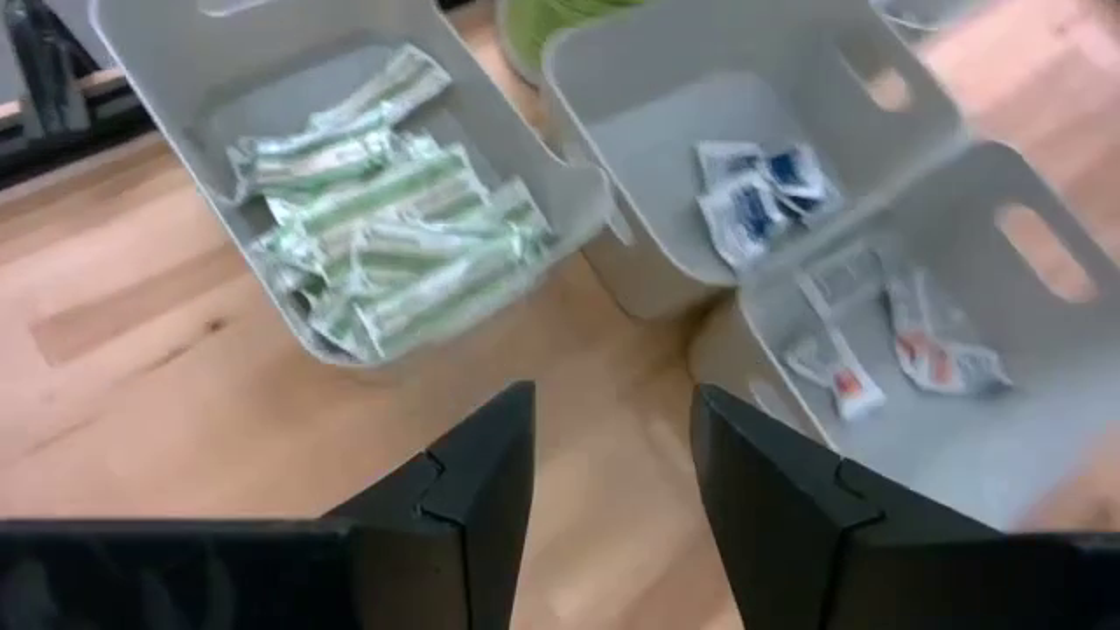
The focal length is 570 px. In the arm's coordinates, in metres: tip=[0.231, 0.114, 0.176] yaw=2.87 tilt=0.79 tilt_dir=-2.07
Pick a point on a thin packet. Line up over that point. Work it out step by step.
Thin packet: at (823, 361)
Where the gripper would land: (504, 507)
Offset right in the picture ≈ 0.171 m
Offset up in the picture ≈ 0.078 m
Picture right, in the arm's axes = (cos(yaw), sin(yaw)) = (cos(2.87), sin(2.87)) = (-0.963, 0.268)
Picture up, in the arm's axes = (-sin(yaw), cos(yaw)) = (-0.268, -0.963)
Move = offset right * picture right + offset up * picture up = 0.171 * (-0.963, 0.268) + 0.078 * (-0.268, -0.963) = (-0.186, -0.029) m
Goal = tip + move = (0.231, 0.114) + (-0.186, -0.029) = (0.045, 0.085) m
Distance to move = sqrt((-0.186)^2 + (-0.029)^2) = 0.188 m
Lined up before the move (within 0.02 m)? 0.188 >= 0.02, so no
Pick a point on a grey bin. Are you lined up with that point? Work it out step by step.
Grey bin: at (235, 70)
Where the gripper would land: (504, 507)
Offset right in the picture ≈ -0.150 m
Offset up in the picture ≈ 0.206 m
Picture right, in the arm's axes = (cos(yaw), sin(yaw)) = (cos(2.87), sin(2.87)) = (-0.963, 0.268)
Picture up, in the arm's axes = (-sin(yaw), cos(yaw)) = (-0.268, -0.963)
Move = offset right * picture right + offset up * picture up = -0.150 * (-0.963, 0.268) + 0.206 * (-0.268, -0.963) = (0.089, -0.239) m
Goal = tip + move = (0.231, 0.114) + (0.089, -0.239) = (0.320, -0.125) m
Distance to move = sqrt(0.089^2 + (-0.239)^2) = 0.255 m
Lined up (within 0.02 m)? 0.255 >= 0.02, so no
